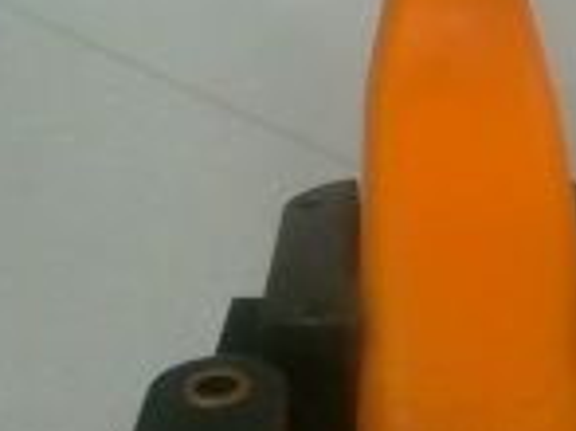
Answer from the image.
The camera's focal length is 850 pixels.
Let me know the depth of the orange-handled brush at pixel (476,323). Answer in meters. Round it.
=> around 0.08 metres
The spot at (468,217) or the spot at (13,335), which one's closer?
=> the spot at (468,217)
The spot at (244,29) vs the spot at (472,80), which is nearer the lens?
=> the spot at (472,80)
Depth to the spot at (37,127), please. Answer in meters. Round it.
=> around 0.23 metres
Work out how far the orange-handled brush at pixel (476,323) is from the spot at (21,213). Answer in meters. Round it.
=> around 0.16 metres
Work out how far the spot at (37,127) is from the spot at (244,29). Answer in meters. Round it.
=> around 0.06 metres
